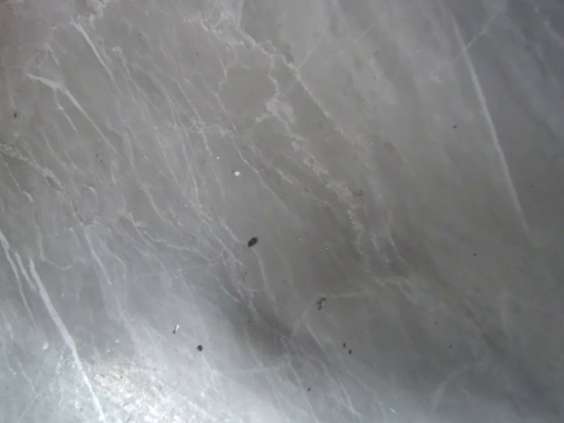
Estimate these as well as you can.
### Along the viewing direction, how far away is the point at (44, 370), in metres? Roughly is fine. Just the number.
0.15

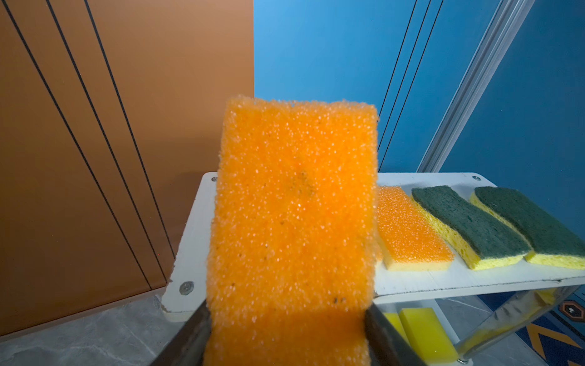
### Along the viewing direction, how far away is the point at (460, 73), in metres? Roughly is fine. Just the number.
0.56

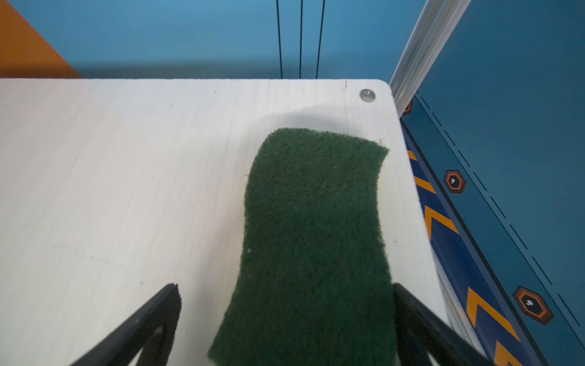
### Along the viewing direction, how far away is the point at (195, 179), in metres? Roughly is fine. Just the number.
0.14

